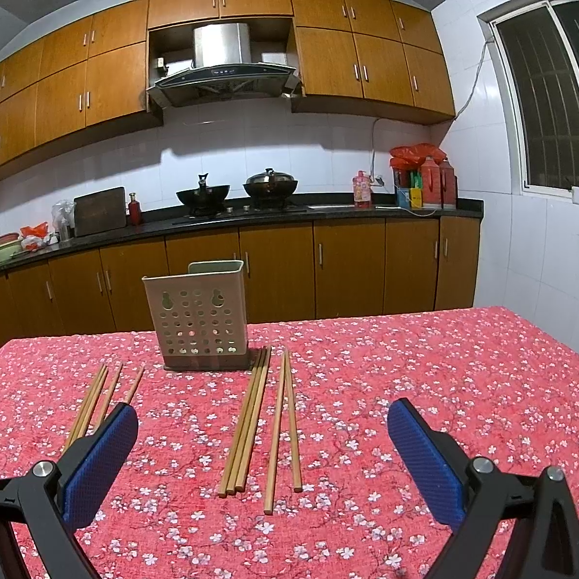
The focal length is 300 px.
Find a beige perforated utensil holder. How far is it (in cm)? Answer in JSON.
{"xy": [197, 311], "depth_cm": 38.7}
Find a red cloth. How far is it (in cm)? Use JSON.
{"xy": [191, 560], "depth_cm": 16.5}
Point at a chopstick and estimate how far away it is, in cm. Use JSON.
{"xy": [284, 360], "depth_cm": 43.2}
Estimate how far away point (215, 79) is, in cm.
126.4
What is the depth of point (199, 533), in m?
0.188
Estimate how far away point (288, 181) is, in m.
1.563
